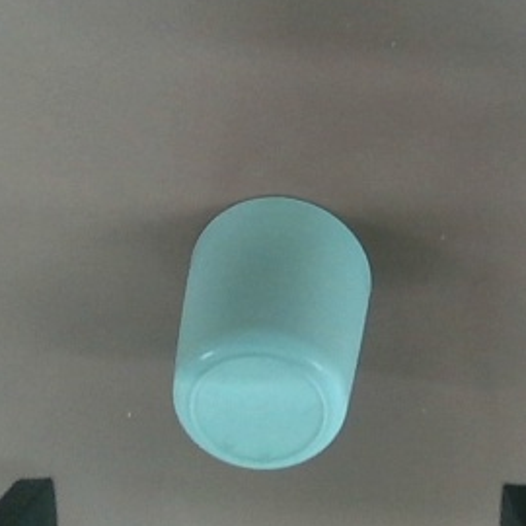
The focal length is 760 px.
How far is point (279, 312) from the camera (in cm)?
24.1
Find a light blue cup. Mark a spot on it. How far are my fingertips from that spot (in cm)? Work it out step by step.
Where the fingertips would meet: at (286, 501), depth: about 16.4 cm
Light blue cup: at (277, 297), depth: about 24.8 cm
Forward = object depth - fingertip depth = 24.8 - 16.4 = 8.4 cm
Right of the fingertips: about -0.8 cm
Down from the fingertips: about -3.7 cm
Straight-line distance = sqrt(forward^2 + right^2 + down^2) = sqrt(8.4^2 + (-0.8)^2 + (-3.7)^2) = 9.2 cm
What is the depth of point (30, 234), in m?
0.309
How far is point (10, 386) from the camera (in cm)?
34.4
